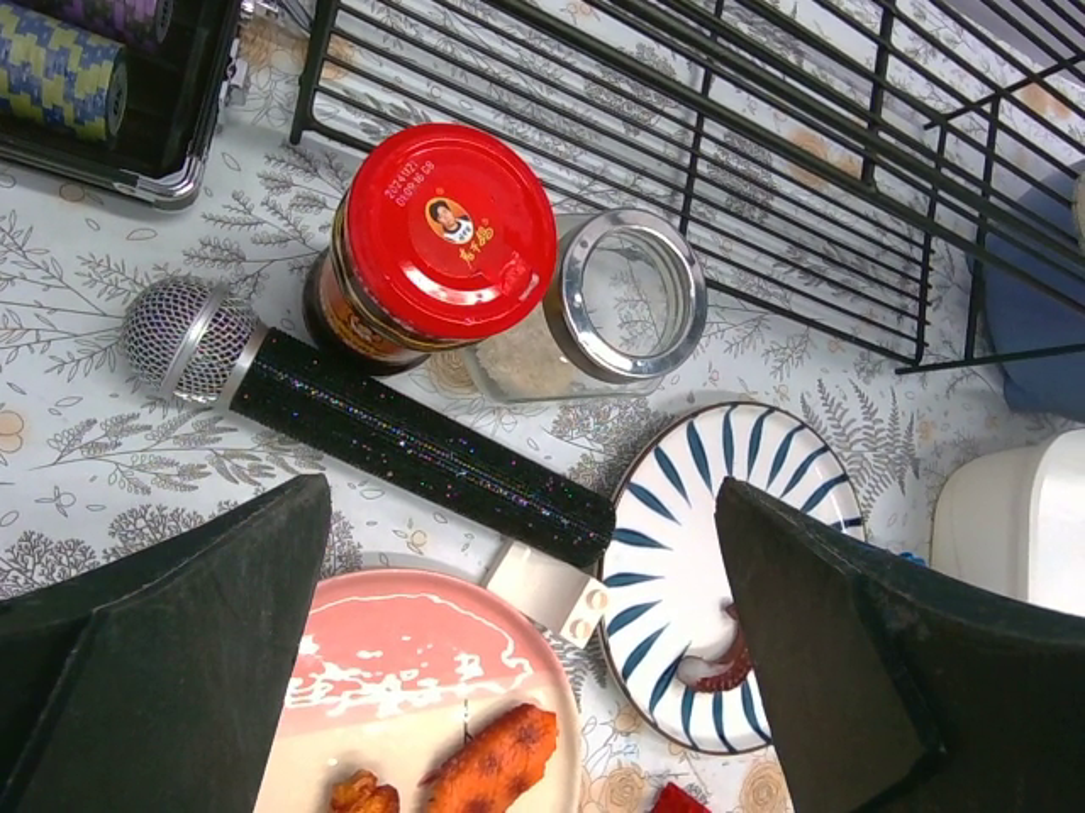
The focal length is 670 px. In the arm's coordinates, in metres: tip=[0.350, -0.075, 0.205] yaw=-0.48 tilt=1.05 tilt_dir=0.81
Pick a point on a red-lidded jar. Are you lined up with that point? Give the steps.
Red-lidded jar: at (438, 258)
Where the gripper would land if lowered vertically: (353, 487)
Offset right in the image ~ -0.006 m (as if seen from straight overhead; perspective puts the point's pixel right of the landing spot)
Offset up in the image ~ 0.067 m
Image right, in the arm's axes = (cos(yaw), sin(yaw)) = (cos(-0.48), sin(-0.48)) = (0.887, -0.462)
Image up, in the arm's axes = (-sin(yaw), cos(yaw)) = (0.462, 0.887)
Move = offset right * image right + offset up * image up = -0.006 * (0.887, -0.462) + 0.067 * (0.462, 0.887) = (0.026, 0.062) m
Target = tip + move = (0.350, -0.075) + (0.026, 0.062) = (0.376, -0.013) m
Length of the move = sqrt(0.026**2 + 0.062**2) = 0.067 m
Lined up (within 0.02 m)? 0.067 >= 0.02, so no
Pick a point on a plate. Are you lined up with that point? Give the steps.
Plate: at (662, 568)
Where the gripper would land if lowered vertically: (353, 487)
Offset right in the image ~ 0.171 m
Offset up in the image ~ -0.044 m
Image right, in the arm's axes = (cos(yaw), sin(yaw)) = (cos(-0.48), sin(-0.48)) = (0.887, -0.462)
Image up, in the arm's axes = (-sin(yaw), cos(yaw)) = (0.462, 0.887)
Move = offset right * image right + offset up * image up = 0.171 * (0.887, -0.462) + (-0.044) * (0.462, 0.887) = (0.131, -0.118) m
Target = tip + move = (0.350, -0.075) + (0.131, -0.118) = (0.481, -0.193) m
Length of the move = sqrt(0.131**2 + (-0.118)**2) = 0.176 m
Lined up (within 0.02 m)? 0.176 >= 0.02, so no
